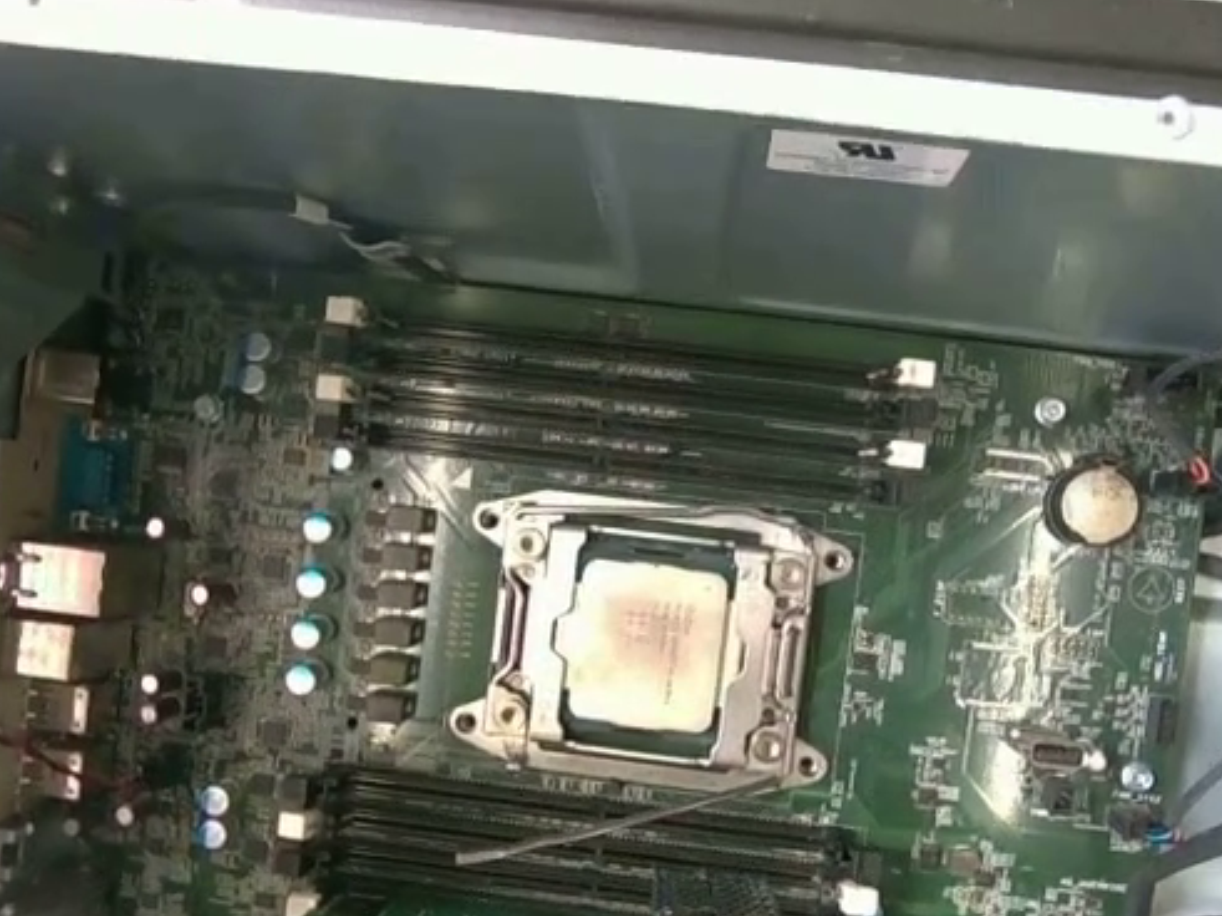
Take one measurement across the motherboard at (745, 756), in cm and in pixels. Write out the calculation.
Real size: about 30.7 cm
Edge pixels: (30, 683), (1159, 799)
Size in pixels = sqrt((1159 - 30)^2 + (799 - 683)^2) = 1135 px
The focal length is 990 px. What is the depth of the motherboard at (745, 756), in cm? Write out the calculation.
Depth = focal length * real size / size in pixels = 990 * 30.7 / 1135 = 26.8 cm
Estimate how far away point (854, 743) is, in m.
0.271
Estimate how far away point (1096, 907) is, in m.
0.269
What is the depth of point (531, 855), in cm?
27.2
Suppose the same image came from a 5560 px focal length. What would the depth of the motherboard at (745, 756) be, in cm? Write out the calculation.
Depth = focal length * real size / size in pixels = 5560 * 30.7 / 1135 = 150.4 cm
